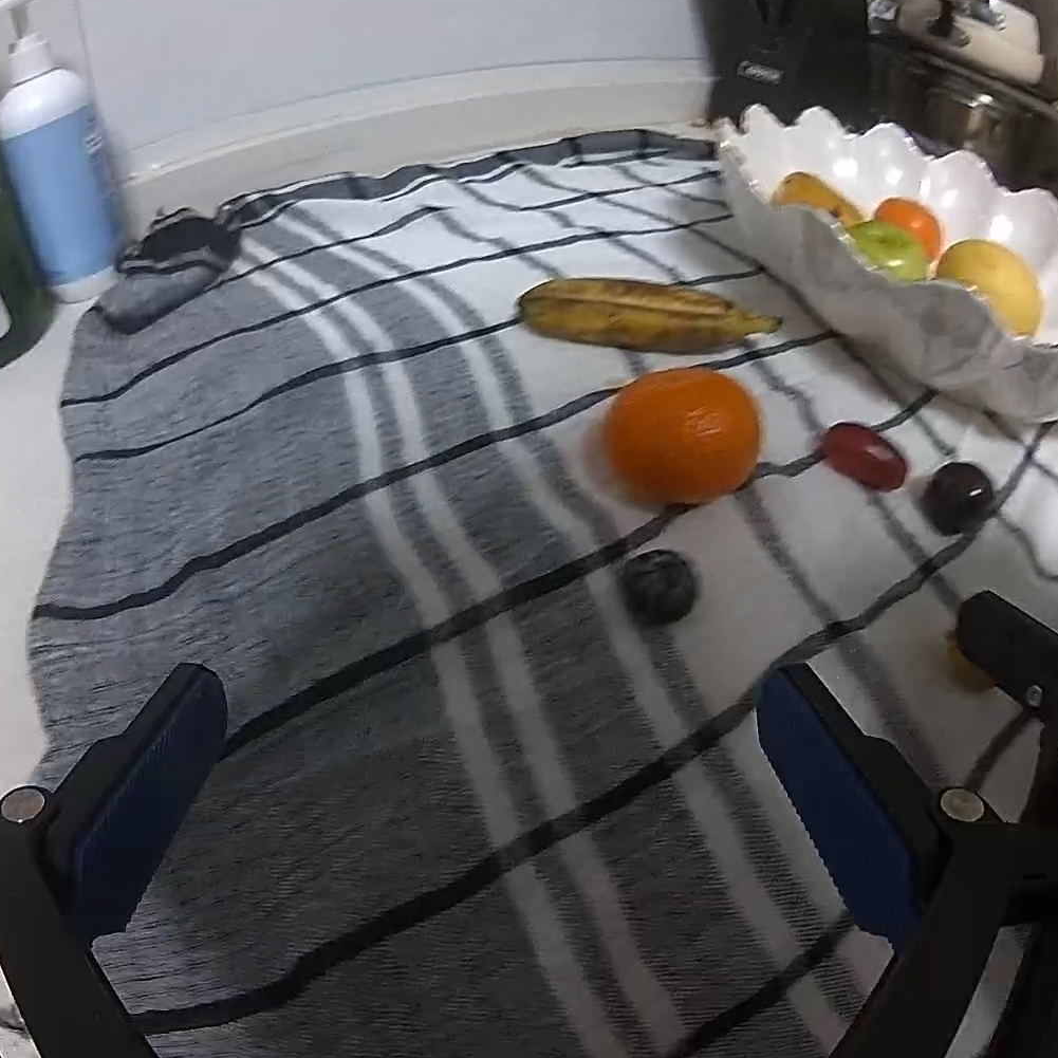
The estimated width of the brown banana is 2.7 cm.
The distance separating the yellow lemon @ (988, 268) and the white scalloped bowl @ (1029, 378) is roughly 7.5 cm.
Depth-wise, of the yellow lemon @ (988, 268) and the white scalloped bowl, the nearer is the white scalloped bowl.
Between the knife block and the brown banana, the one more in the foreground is the brown banana.
